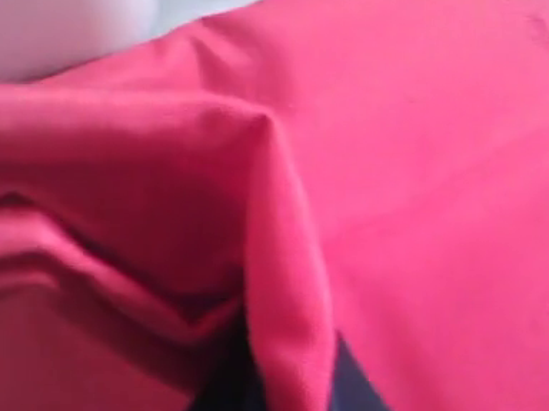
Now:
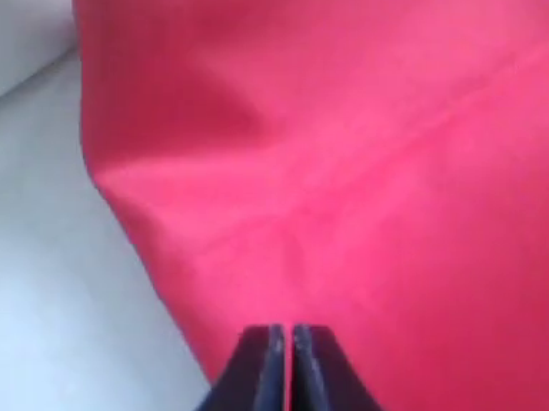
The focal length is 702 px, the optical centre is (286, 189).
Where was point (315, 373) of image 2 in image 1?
on the gripper
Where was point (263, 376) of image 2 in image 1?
on the gripper
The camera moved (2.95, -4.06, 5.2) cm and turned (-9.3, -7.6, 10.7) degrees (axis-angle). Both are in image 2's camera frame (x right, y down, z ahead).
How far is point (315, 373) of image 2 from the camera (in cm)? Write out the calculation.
Same point in image 1: it moves with the camera, so can't triangulate
Depth ≈ 9.7 cm
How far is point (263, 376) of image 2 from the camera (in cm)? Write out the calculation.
Same point in image 1: it moves with the camera, so can't triangulate
Depth ≈ 9.6 cm
